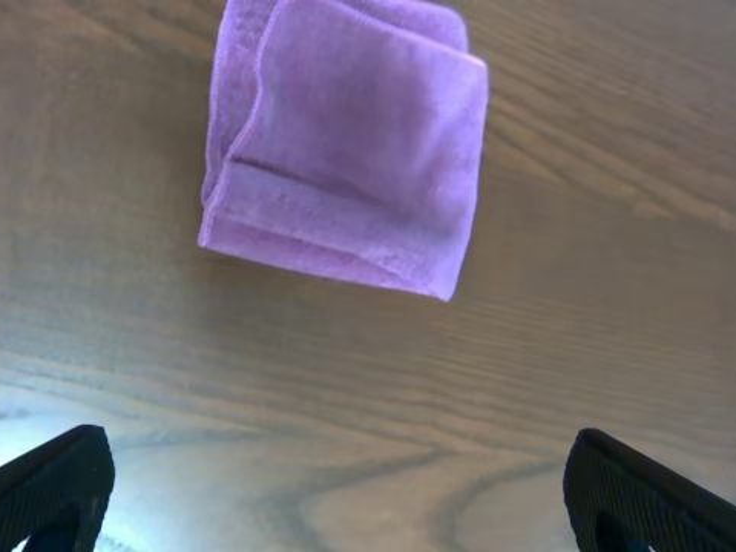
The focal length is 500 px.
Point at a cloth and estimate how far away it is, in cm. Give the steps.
Pixel: (351, 85)
Edges: (210, 124), (478, 155)
Size in the image = sqrt((478 - 210)^2 + (155 - 124)^2) = 270 px
Physical size: about 14.9 cm
Distance from the camera = focal length * physical size / size in the image = 500 * 14.9 / 270 = 27.6 cm
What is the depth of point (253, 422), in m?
0.26
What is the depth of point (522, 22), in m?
0.33
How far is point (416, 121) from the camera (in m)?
0.28
